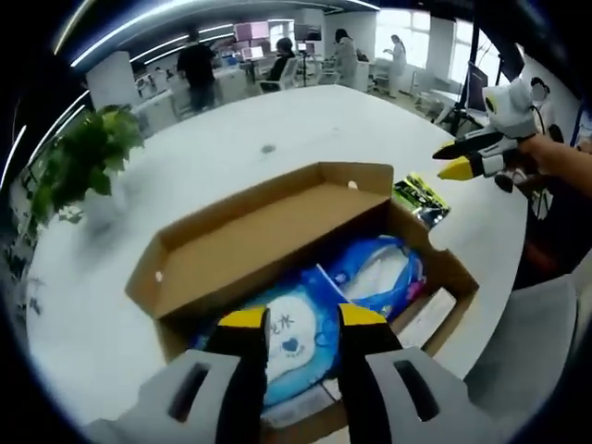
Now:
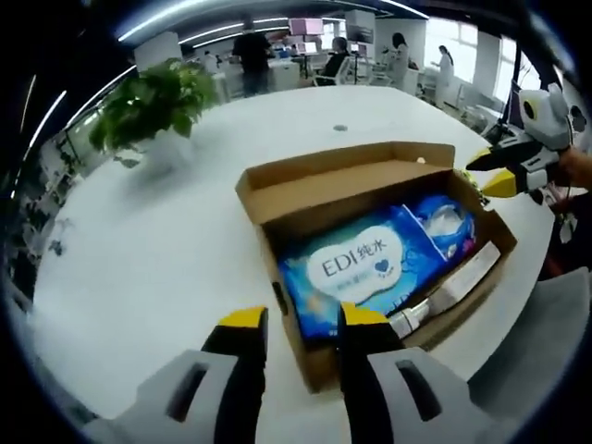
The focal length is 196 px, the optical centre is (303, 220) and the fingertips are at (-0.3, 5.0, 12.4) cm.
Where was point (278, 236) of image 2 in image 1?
[184, 318]
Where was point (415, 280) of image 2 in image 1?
[333, 357]
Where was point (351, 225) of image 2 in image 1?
[257, 298]
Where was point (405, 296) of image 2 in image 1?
[321, 374]
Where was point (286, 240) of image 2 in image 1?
[193, 320]
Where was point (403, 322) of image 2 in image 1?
[323, 395]
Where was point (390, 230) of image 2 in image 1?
[302, 300]
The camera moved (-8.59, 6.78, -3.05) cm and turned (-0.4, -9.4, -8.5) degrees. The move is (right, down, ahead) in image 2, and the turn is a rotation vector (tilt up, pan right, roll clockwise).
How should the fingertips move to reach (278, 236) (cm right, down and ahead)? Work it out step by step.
Same point in image 1: (184, 318)
Lens distortion: too large to triangulate
Depth: about 20.1 cm
Right of the camera = (x - centre x) * depth / focal length = (278 - 303) * 20.1 / 196 = -2.6 cm
Down from the camera = (y - centre y) * depth / focal length = (236 - 220) * 20.1 / 196 = 1.6 cm
From the fingertips = (right, down, depth) - fingertips = (-2.6, 1.6, 20.1) - (-0.3, 5.0, 12.4) = (-2.3, -3.4, 7.7) cm
Would the fingertips close on that exact spot? no
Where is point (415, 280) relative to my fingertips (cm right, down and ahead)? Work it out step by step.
Same point in image 1: (333, 357)
Lens distortion: too large to triangulate
Depth: about 17.6 cm
Right of the camera: about 11.9 cm
Down from the camera: about 6.4 cm
From the fingertips = (right, down, depth) - fingertips = (11.9, 6.4, 17.6) - (-0.3, 5.0, 12.4) = (12.2, 1.4, 5.2) cm
Would the fingertips close on that exact spot? no
